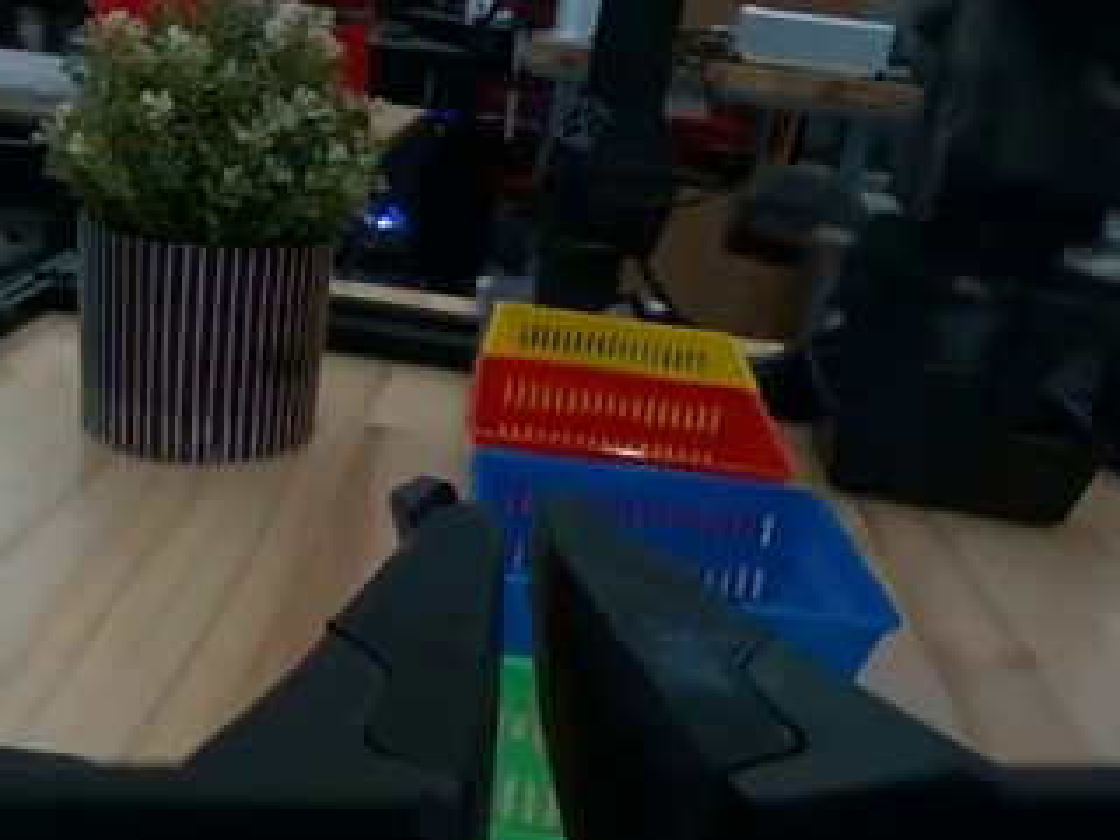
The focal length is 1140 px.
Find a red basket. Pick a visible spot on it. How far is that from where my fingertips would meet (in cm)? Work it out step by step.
Where the fingertips would meet: pixel (534, 556), depth ≈ 11.0 cm
Red basket: pixel (565, 411), depth ≈ 67.0 cm
Forward = object depth - fingertip depth = 67.0 - 11.0 = 56.0 cm
Right of the fingertips ≈ 7.0 cm
Down from the fingertips ≈ 1.2 cm
Straight-line distance = sqrt(forward^2 + right^2 + down^2) = sqrt(56.0^2 + 7.0^2 + 1.2^2) = 56.4 cm
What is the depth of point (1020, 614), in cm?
57.5
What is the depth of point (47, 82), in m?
2.301
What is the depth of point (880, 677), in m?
0.499
